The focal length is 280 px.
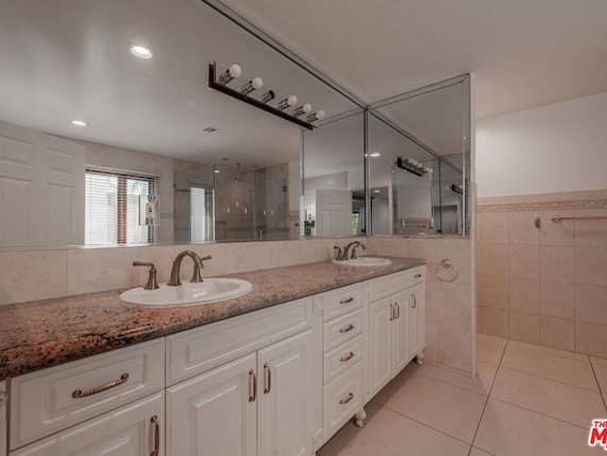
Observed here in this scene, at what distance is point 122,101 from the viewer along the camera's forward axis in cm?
119

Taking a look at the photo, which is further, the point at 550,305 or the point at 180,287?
the point at 550,305

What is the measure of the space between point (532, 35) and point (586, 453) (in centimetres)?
237

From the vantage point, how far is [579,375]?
7.18 ft

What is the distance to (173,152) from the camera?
53.0 inches

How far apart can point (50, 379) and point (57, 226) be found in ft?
2.18

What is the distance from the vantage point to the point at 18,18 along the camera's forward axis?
39.5 inches

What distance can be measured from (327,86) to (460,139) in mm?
1175

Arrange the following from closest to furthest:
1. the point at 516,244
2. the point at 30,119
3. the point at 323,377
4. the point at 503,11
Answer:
the point at 30,119 < the point at 323,377 < the point at 503,11 < the point at 516,244

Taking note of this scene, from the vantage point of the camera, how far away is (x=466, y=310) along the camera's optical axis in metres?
2.19

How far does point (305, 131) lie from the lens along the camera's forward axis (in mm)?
2131

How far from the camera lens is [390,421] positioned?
166 centimetres

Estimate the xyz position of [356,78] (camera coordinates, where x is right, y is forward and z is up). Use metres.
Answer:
(0.43, 2.29, 1.22)

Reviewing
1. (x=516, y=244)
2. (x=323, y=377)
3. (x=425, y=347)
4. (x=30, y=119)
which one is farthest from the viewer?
(x=516, y=244)

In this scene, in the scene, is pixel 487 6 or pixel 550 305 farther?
pixel 550 305

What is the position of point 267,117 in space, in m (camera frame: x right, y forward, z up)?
(-0.24, 1.87, 0.74)

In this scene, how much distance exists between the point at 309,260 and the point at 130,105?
4.76ft

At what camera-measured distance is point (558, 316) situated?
2655 mm

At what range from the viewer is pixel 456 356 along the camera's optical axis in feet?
7.31

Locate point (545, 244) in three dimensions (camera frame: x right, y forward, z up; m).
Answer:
(2.30, 2.71, -0.16)

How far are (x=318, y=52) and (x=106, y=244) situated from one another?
1789mm

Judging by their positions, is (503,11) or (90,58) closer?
(90,58)

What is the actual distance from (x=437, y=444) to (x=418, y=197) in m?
1.90
